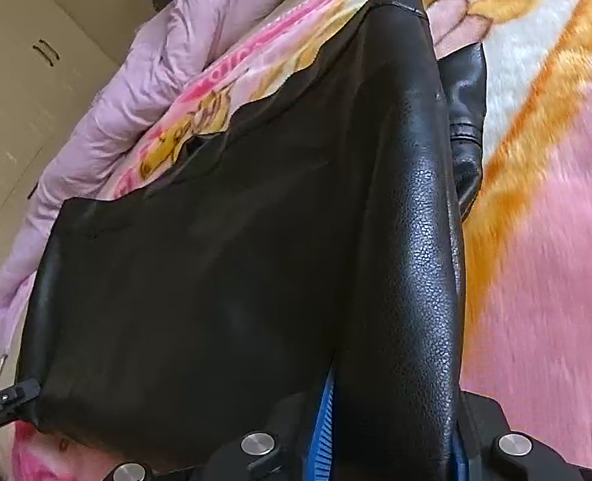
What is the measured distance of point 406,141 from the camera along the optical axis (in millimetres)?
116

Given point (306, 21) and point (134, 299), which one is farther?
point (306, 21)

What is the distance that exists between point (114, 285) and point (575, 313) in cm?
29.8

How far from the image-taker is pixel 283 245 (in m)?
0.178

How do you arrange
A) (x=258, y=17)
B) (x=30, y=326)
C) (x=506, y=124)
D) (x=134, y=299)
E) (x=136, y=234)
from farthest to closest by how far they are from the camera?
1. (x=258, y=17)
2. (x=30, y=326)
3. (x=136, y=234)
4. (x=134, y=299)
5. (x=506, y=124)

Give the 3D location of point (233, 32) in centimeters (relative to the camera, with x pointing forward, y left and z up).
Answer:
(98.0, 17.7, 51.8)

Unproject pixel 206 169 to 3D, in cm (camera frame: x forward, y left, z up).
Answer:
(28.4, 6.2, 4.8)

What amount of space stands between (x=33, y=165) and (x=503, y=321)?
2615 millimetres

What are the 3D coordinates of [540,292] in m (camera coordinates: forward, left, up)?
(0.130, -0.084, -0.018)

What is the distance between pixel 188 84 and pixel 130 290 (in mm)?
720

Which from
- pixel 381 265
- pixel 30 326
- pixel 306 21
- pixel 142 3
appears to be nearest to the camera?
pixel 381 265

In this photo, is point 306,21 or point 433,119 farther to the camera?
point 306,21

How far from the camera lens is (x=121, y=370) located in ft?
0.786

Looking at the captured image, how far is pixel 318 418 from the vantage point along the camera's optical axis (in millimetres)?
90

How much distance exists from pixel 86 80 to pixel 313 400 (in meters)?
3.032

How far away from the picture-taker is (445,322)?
0.093 meters

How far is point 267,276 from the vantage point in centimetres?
17.6

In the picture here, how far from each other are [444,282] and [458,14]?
304 mm

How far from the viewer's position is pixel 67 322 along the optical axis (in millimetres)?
348

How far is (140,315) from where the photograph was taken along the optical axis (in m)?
0.252

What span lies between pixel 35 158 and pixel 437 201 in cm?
262.6

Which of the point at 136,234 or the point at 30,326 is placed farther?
the point at 30,326

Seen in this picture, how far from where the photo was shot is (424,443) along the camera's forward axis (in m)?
0.081
